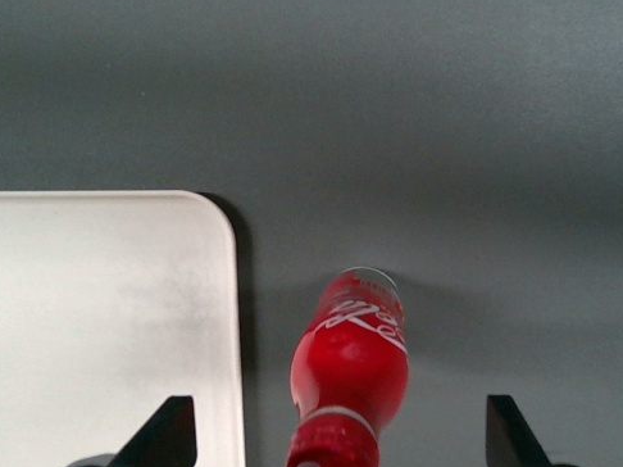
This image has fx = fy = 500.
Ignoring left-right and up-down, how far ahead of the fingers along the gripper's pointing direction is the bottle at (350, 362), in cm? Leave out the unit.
1.8

